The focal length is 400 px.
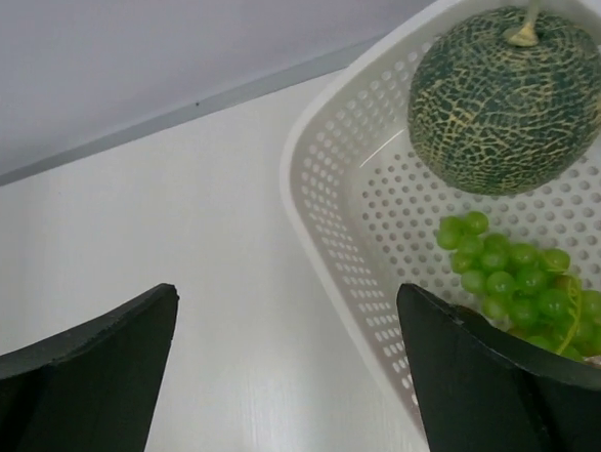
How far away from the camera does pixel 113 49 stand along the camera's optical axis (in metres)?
0.409

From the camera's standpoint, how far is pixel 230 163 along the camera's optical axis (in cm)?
45.1

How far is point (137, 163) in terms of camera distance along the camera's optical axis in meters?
0.517

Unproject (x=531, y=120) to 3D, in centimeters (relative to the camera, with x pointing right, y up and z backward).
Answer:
(12.9, 5.9, -22.4)

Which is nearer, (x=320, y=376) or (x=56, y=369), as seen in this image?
(x=56, y=369)

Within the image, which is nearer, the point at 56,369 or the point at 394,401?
the point at 56,369

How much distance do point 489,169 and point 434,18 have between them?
0.394 ft

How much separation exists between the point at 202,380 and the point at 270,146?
0.255 metres

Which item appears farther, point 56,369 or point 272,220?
point 272,220

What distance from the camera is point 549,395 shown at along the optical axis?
6.3 cm

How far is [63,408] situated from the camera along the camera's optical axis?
2.91 inches

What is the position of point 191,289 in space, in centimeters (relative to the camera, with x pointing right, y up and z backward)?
(-11.9, -7.0, -43.6)

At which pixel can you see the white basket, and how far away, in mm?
(328, 235), 320 mm

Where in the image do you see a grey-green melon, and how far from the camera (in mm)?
(507, 101), 224 mm

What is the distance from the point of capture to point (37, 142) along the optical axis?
1.897ft

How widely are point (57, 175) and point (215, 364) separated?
394mm

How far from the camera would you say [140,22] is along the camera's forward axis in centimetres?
37.6

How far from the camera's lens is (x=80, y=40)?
0.392m

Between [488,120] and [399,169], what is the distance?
133mm
